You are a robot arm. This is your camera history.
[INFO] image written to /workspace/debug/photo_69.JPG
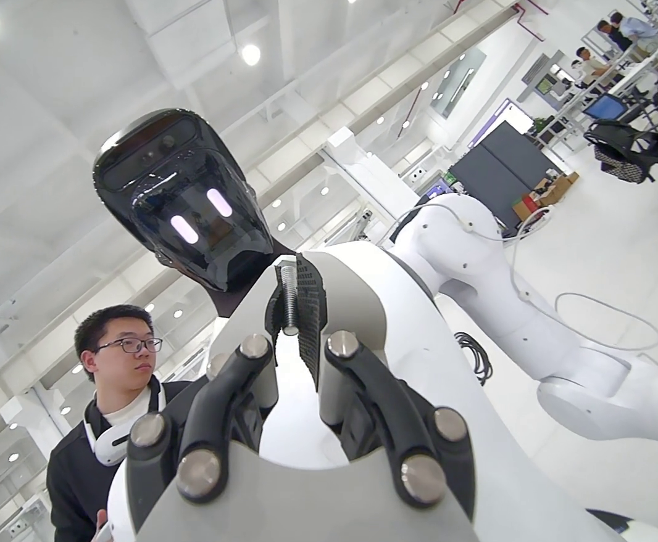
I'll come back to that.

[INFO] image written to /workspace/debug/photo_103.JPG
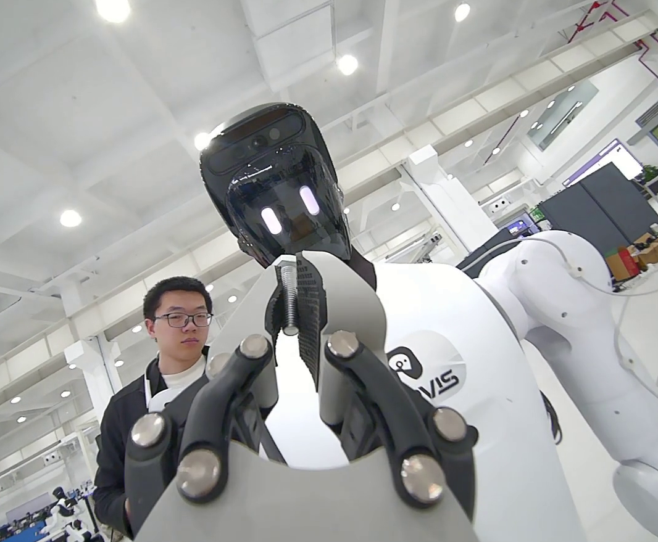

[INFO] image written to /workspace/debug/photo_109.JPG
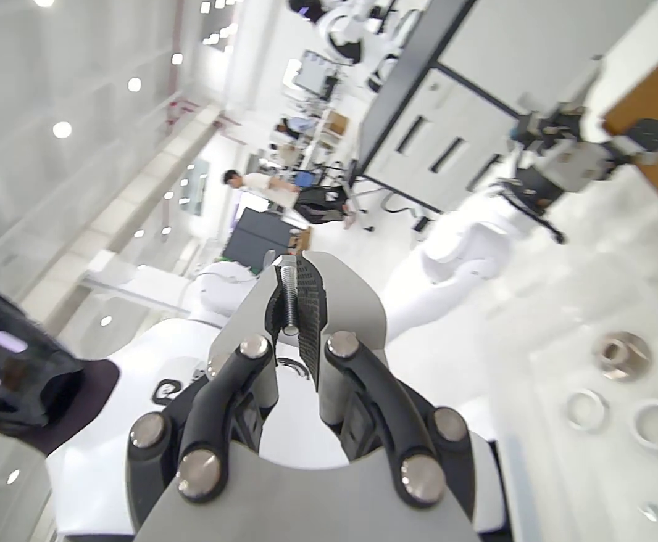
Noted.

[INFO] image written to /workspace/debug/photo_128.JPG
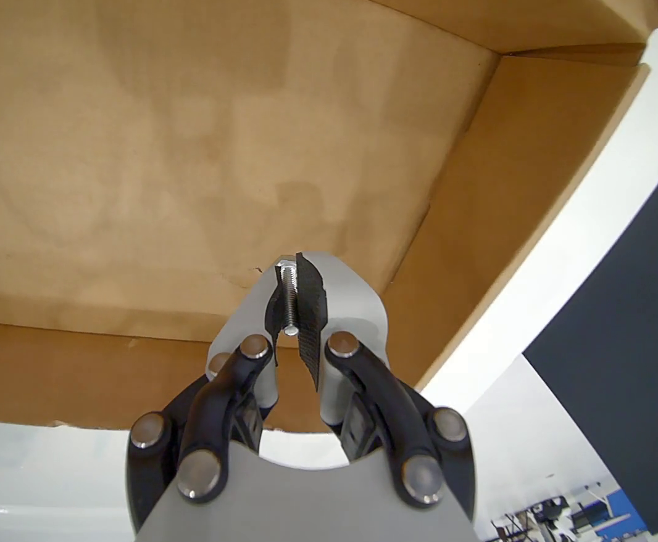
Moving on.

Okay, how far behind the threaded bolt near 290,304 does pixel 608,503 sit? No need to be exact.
3.2 m.
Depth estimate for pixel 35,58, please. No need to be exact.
0.1 m.
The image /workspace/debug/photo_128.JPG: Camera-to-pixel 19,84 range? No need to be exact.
0.1 m.
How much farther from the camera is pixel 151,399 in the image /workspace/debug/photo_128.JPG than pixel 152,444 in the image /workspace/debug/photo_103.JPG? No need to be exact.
0.1 m.
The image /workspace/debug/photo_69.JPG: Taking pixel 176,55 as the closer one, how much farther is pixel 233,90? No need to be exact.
0.8 m.
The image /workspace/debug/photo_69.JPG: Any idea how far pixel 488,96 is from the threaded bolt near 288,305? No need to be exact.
7.4 m.
